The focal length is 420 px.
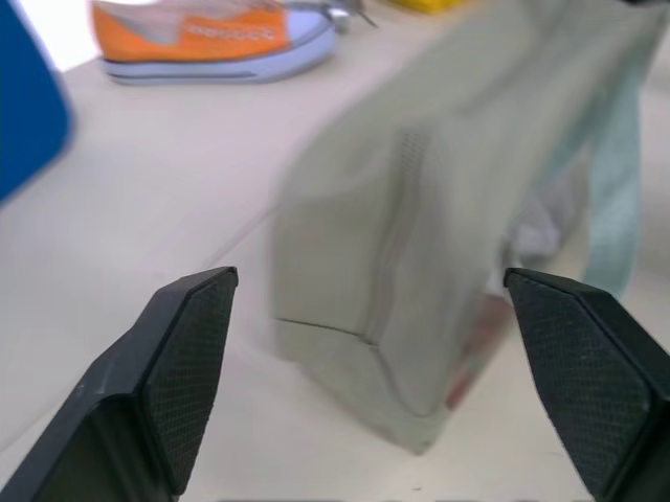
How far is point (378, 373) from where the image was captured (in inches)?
6.15

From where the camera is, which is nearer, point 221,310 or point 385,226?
point 221,310

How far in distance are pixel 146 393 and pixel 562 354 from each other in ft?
0.24

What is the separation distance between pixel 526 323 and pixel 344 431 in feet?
0.45

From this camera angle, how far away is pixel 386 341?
0.456ft

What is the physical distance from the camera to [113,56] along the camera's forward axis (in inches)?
18.01

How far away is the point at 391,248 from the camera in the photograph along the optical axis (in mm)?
120

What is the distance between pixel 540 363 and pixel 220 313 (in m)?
0.07

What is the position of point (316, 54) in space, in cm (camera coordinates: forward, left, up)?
(47.2, 2.2, 22.9)

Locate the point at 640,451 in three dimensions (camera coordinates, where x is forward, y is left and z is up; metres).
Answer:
(0.060, -0.045, -0.029)

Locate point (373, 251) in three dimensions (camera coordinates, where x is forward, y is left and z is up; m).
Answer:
(0.124, -0.011, 0.001)

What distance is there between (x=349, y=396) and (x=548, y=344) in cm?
13.1

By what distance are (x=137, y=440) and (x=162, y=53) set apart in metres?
0.50

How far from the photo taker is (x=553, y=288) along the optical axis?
8.2cm

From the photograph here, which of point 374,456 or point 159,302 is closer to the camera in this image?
point 159,302

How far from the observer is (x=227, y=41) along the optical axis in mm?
463

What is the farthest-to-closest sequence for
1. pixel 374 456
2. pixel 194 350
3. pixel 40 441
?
pixel 374 456 → pixel 194 350 → pixel 40 441

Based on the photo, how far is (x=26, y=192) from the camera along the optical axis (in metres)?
0.37

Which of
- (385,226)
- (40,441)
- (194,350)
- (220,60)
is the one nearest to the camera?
(40,441)

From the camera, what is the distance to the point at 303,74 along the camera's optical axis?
0.48m

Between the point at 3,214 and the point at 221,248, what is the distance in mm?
207

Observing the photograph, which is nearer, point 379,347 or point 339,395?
point 379,347

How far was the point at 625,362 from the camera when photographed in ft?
0.20
